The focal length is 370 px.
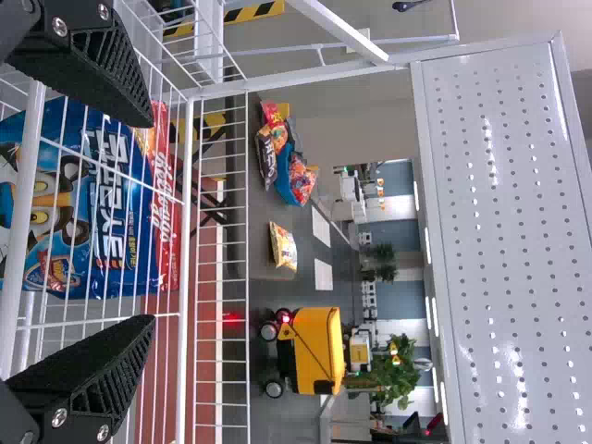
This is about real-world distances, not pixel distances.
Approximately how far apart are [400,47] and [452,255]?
139.8 centimetres

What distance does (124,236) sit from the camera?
0.472 meters

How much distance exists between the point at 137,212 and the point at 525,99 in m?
0.528

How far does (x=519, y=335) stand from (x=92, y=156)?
0.559 meters

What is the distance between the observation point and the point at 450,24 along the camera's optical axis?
163.9 cm

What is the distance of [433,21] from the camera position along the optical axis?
5.475 ft

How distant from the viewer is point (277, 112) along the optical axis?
5.162 feet

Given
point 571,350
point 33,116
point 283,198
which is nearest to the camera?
point 33,116

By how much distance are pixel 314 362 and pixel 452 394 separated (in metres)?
2.996

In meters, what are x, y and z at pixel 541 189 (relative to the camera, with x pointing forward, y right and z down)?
(0.440, 0.294, -0.037)

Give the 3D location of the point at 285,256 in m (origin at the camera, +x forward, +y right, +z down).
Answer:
(1.520, -0.061, 0.154)

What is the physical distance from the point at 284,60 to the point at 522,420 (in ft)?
5.915

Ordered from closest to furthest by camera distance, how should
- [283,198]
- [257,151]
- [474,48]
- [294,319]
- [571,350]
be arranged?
1. [571,350]
2. [474,48]
3. [257,151]
4. [283,198]
5. [294,319]

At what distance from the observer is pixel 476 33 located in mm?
1627

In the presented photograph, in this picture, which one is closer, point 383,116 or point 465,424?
point 465,424

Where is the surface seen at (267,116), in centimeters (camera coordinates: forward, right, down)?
(150.9, -13.4, -43.1)

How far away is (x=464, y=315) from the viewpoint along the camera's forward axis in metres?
0.432

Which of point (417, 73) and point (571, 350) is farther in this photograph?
point (417, 73)

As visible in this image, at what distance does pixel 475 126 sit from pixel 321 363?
120.26 inches

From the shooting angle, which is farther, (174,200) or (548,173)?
(174,200)

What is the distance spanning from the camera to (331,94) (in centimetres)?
174.7

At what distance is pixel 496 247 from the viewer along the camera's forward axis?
43.9 centimetres

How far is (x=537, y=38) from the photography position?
1.574 ft
